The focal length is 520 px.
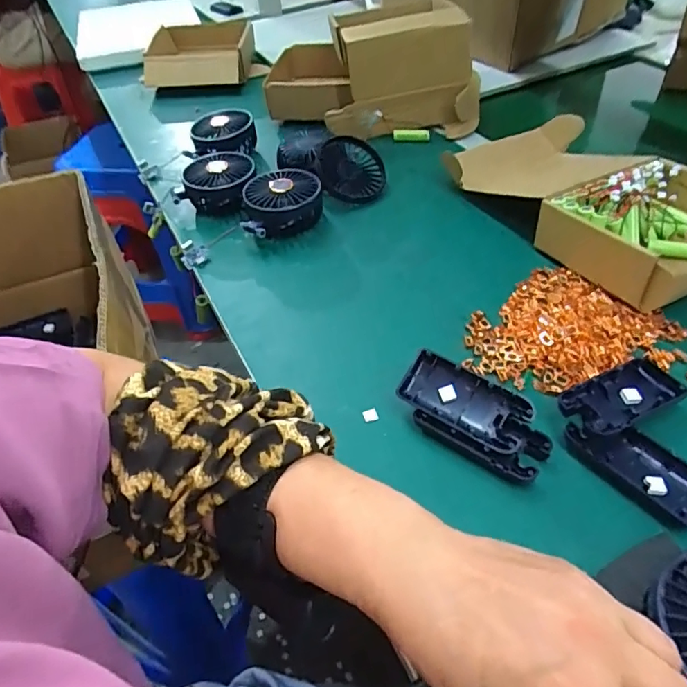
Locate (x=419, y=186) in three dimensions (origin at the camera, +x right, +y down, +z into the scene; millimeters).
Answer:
(91, -188, 621)

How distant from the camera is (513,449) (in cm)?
36.2

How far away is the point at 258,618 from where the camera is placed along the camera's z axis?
3.211 feet

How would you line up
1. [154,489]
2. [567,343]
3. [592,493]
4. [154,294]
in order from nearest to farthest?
[154,489] → [592,493] → [567,343] → [154,294]

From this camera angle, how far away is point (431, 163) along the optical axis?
655 millimetres

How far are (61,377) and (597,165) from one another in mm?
592

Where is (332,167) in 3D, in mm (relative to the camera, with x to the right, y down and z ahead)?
(-14, -209, 616)

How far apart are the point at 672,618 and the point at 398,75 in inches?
25.49

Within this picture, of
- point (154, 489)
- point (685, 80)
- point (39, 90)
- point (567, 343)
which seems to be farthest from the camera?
point (39, 90)

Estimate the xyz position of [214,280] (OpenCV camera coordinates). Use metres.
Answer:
(-0.136, -0.067, 0.545)

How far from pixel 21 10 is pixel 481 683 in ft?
7.771

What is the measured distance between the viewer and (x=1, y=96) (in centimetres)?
211.3

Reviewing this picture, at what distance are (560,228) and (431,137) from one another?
291 mm

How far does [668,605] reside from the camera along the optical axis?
260 mm

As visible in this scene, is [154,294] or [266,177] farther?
[154,294]

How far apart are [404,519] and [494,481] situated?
15.1cm

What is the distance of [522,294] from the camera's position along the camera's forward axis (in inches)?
19.04

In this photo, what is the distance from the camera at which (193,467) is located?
24.6 centimetres

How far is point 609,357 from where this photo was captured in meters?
0.425

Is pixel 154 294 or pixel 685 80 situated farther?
pixel 154 294

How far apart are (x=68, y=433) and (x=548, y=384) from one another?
0.342m

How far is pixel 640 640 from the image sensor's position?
8.01 inches

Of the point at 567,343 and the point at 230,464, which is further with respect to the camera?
the point at 567,343
